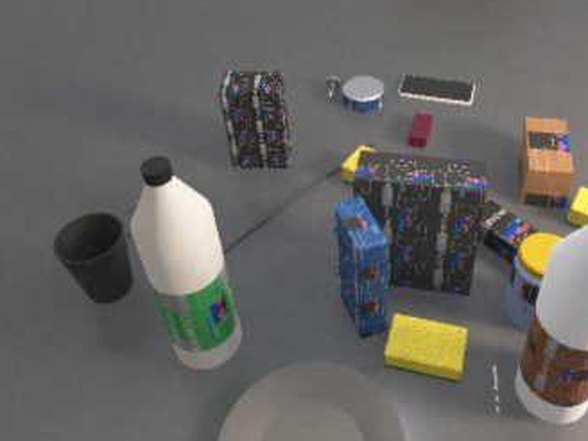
**Question:** Give me the range from the camera to the spot at pixel (282, 409). Answer in meters.
**Answer:** 0.781 m.

**Question:** Where along the depth axis is the sponge at pixel (425, 348), counting from the camera in meters?
**Answer:** 0.786 m.

**Question:** Compute the depth of the bottle at pixel (578, 316) in camera coordinates. Answer in meters.
**Answer:** 0.590 m.

**Question:** I want to know how far the spot at pixel (538, 400) is from the camera. Answer in meters.
**Answer:** 0.721 m.

**Question:** What's the distance from my viewpoint to the cup at pixel (90, 242) in meters?
**Answer:** 0.926 m.

**Question:** Looking at this photo, would you say the spot at pixel (305, 309) is nearer to the camera than the box at pixel (361, 266)?
**Answer:** No.

**Question:** Estimate the true distance between the cup at pixel (90, 242) and the box at pixel (361, 266). Answer in meters.
**Answer:** 0.418 m.

**Question:** Based on this photo, what's the distance between the bottle at pixel (578, 316) and the sponge at pixel (425, 348) in meters?
**Answer:** 0.234 m.

